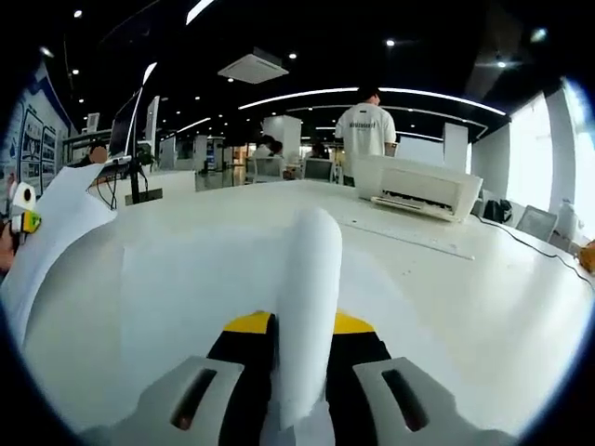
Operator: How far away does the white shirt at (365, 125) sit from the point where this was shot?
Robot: 146.9 centimeters.
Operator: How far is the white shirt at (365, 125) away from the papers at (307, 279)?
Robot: 174.6 centimeters.
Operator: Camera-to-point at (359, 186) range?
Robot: 61.4 centimeters.
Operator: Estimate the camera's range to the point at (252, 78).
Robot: 274.6 centimeters.
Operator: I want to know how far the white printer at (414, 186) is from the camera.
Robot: 52.1 centimeters.
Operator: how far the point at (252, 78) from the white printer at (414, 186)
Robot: 358.4 centimeters.
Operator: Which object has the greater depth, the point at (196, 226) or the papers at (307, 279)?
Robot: The point at (196, 226).
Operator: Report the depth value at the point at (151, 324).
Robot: 9.7 centimeters.
